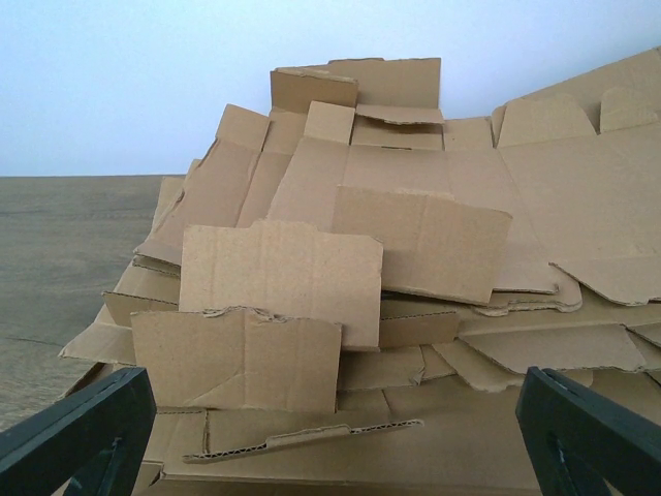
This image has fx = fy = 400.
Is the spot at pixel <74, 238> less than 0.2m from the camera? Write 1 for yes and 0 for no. 0
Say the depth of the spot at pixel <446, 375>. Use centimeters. 21.0
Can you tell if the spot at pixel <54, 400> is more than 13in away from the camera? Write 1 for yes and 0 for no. 0
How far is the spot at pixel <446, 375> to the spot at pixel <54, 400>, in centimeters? 22.5
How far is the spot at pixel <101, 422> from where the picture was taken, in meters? 0.080
